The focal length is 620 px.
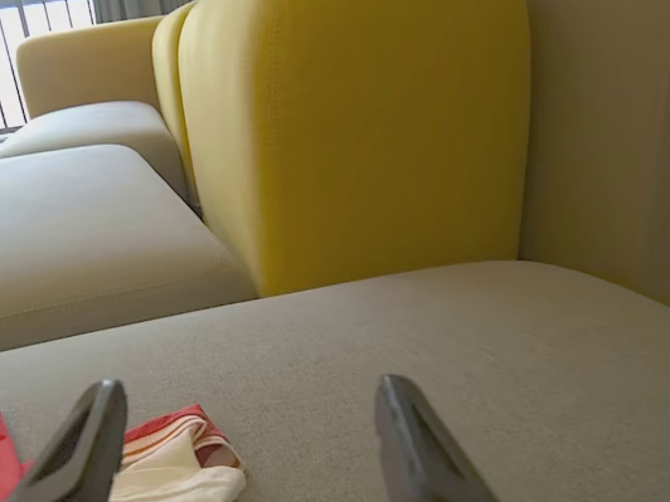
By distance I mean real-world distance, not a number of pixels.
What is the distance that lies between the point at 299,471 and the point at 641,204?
1.414 feet

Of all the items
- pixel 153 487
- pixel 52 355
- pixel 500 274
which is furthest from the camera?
pixel 500 274

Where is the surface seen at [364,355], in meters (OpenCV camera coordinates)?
(0.020, 0.071, 0.431)

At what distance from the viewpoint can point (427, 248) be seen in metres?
0.727

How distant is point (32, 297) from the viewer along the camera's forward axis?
694 millimetres

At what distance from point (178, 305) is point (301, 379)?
15.10 inches

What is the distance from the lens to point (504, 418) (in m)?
0.357

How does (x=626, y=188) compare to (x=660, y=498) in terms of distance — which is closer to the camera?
(x=660, y=498)

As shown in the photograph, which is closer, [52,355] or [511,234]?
[52,355]

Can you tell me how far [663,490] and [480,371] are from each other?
4.82 inches

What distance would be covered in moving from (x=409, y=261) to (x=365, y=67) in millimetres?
217

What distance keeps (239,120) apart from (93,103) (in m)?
1.981

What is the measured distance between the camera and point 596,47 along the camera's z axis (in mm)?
625

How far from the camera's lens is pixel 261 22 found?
656 mm

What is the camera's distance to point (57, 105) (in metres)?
2.472

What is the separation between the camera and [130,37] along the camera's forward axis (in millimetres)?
2436

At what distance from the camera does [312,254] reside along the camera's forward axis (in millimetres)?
719

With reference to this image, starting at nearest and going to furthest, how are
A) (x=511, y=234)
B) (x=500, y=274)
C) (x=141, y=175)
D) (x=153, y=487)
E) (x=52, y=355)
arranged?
1. (x=153, y=487)
2. (x=52, y=355)
3. (x=500, y=274)
4. (x=511, y=234)
5. (x=141, y=175)

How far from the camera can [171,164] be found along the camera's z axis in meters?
1.748

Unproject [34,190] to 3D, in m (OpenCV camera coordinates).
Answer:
(-0.546, -0.113, 1.089)

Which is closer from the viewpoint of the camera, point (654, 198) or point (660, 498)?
point (660, 498)

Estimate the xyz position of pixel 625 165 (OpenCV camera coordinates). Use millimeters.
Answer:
(260, -76, 614)

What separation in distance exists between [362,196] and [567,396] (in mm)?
367
